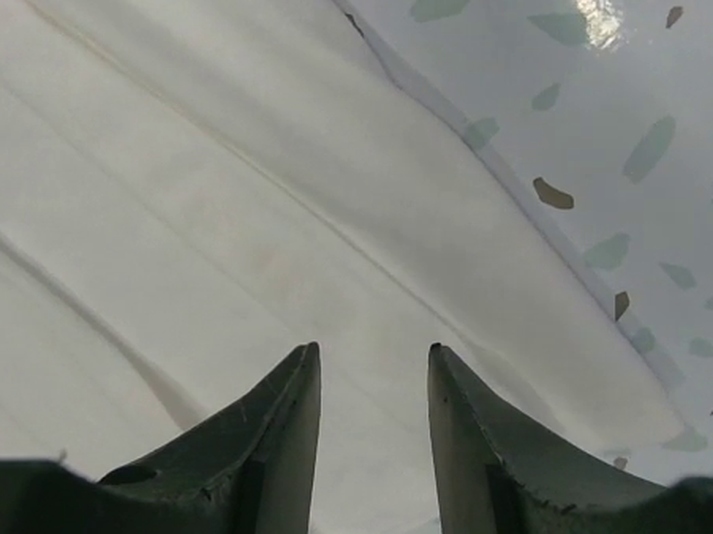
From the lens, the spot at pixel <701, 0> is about 15 cm away.
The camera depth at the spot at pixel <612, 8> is 15 cm.
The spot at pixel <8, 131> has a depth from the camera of 19 cm.
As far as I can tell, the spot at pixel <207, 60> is 17 cm from the camera.
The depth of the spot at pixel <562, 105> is 17 cm.
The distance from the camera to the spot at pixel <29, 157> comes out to 19 cm.
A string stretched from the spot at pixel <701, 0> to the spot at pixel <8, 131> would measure 19 cm.
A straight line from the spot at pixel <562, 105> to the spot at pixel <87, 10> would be 13 cm long.
